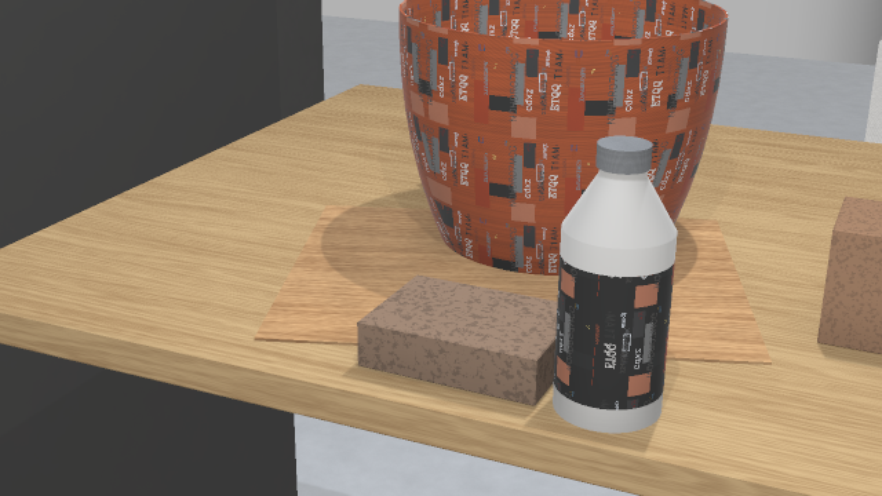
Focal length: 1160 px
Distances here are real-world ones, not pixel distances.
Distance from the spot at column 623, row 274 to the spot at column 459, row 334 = 123 mm
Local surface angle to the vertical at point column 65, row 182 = 0°
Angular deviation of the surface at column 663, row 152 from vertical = 9°
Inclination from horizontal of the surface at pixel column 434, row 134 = 81°
